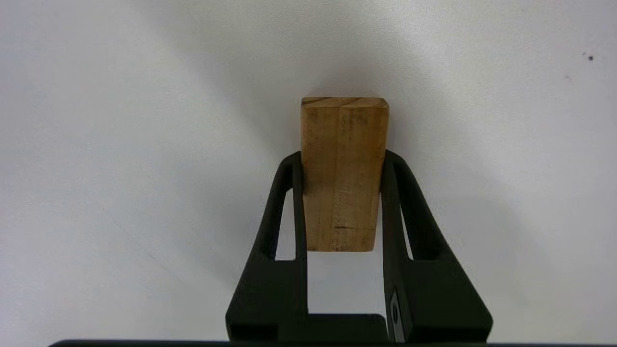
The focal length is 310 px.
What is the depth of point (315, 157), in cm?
13.1
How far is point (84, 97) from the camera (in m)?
0.114
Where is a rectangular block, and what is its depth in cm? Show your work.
Pixel: (343, 174)
Edge pixels: (303, 174), (381, 174)
Span in pixels = 381 − 303 = 78 px
True span ≈ 3.4 cm
Distance = focal length × true span / span in pixels = 310 × 3.4 / 78 = 13.5 cm
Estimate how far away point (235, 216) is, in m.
0.135
